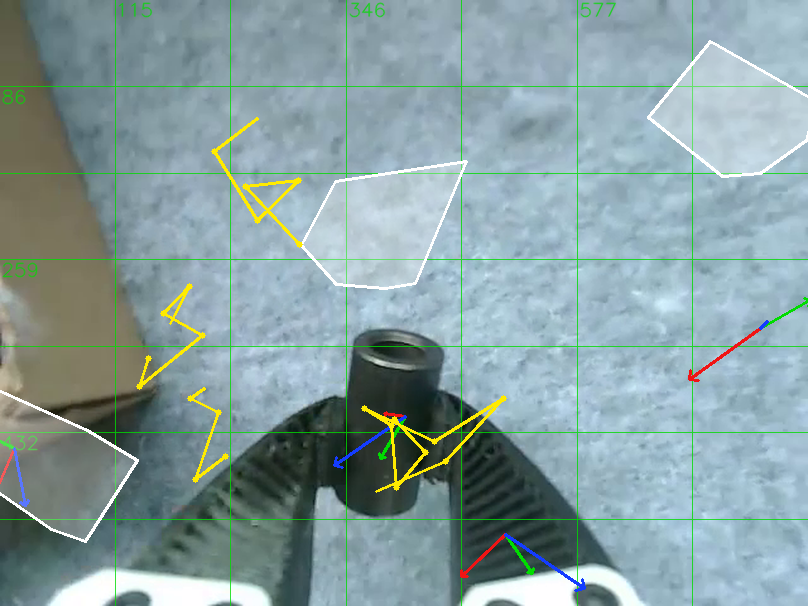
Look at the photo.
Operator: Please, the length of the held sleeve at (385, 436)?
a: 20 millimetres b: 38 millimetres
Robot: b
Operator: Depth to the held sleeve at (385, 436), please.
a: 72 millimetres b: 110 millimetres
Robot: b
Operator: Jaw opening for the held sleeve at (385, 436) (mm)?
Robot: 17 millimetres
